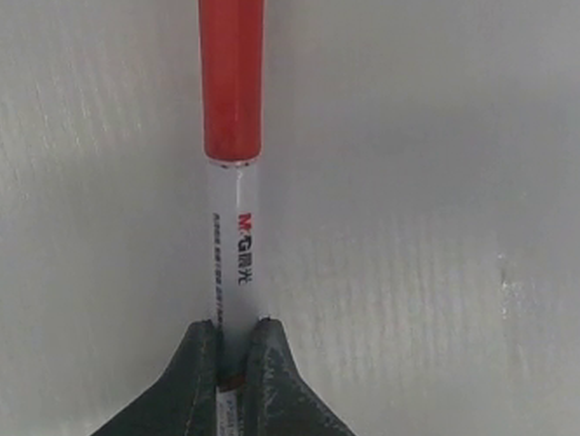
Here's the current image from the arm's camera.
**Quick check: how far is the surface at 272,159 from the red cap at 230,39, in mm?**
about 36 mm

**I want to know how far the thin white pen at 234,241 is from the camera. I need it in mm.**
about 136 mm

**Which is at less depth: the red cap at 230,39 or the surface at 126,142?**
the red cap at 230,39

**I need the actual distance from the surface at 126,142 to the thin white pen at 234,241, not the on-screen one. I need it in mm.**
about 32 mm

**What's the range from the camera to the surface at 230,332, in mm?**
about 144 mm

**What's the distance to the surface at 112,370 from the camera position, in mm?**
about 152 mm

**Report the point-to-point distance between the surface at 9,224 and the surface at 119,42. I need it in mm.**
about 44 mm

**Is the surface at 272,159 less than 70 mm out from the lens?**
no

